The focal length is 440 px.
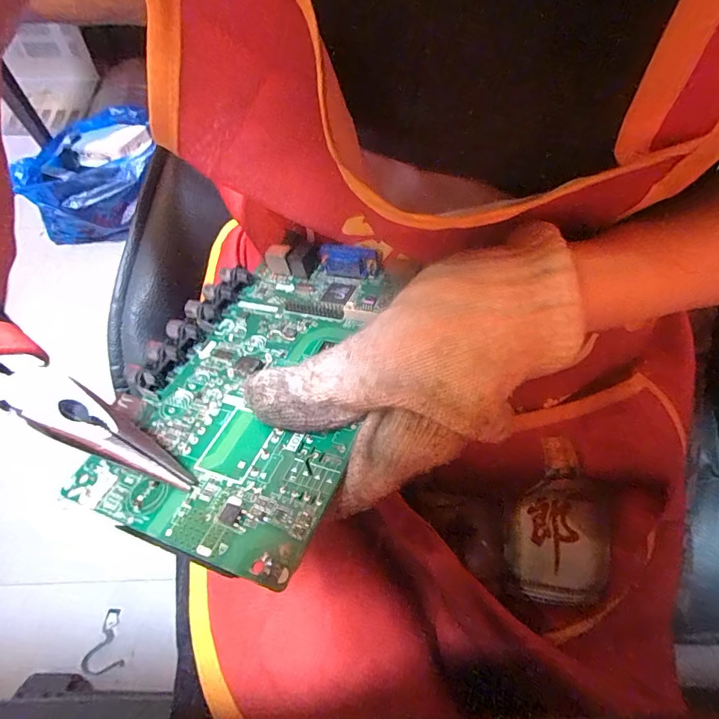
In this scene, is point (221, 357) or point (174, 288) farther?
point (174, 288)

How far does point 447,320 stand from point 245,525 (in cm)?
9.2

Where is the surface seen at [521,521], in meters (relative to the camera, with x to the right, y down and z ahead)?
(0.101, 0.101, 0.276)

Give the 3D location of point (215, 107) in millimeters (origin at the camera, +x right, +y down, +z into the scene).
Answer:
(-52, -91, 160)

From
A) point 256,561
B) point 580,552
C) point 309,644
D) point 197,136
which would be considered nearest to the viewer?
point 256,561

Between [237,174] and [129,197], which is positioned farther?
[129,197]

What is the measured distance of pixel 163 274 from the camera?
373 millimetres

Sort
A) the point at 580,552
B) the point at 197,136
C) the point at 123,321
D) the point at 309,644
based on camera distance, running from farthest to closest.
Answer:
1. the point at 123,321
2. the point at 580,552
3. the point at 309,644
4. the point at 197,136

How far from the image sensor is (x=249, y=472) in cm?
15.2

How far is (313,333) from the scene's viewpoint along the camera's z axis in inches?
7.75

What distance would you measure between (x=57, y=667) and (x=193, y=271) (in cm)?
69.9

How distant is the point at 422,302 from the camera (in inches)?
5.90

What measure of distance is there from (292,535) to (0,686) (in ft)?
2.910

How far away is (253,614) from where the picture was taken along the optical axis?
236 millimetres

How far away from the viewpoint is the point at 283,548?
0.131m

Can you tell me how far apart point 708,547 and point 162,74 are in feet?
1.742

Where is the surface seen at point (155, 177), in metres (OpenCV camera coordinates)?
(-0.172, -0.153, 0.373)

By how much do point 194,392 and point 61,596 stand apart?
79.1 cm

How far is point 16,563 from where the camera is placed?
2.472 ft

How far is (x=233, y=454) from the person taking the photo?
159 mm

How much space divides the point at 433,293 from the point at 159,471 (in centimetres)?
11.0

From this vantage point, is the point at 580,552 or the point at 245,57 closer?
the point at 245,57

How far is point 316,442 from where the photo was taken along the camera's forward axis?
0.512ft
